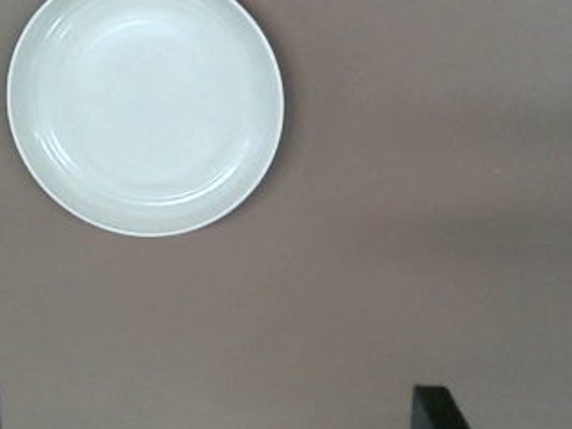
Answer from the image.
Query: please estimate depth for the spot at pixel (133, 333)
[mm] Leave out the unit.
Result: 582
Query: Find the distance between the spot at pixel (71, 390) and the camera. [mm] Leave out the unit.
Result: 600
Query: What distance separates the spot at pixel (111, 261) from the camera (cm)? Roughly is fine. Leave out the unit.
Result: 56
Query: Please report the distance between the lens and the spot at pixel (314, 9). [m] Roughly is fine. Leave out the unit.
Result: 0.49
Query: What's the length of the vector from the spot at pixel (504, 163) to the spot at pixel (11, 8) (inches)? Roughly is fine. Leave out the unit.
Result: 15
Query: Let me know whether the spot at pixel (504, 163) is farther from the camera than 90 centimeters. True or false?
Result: False.
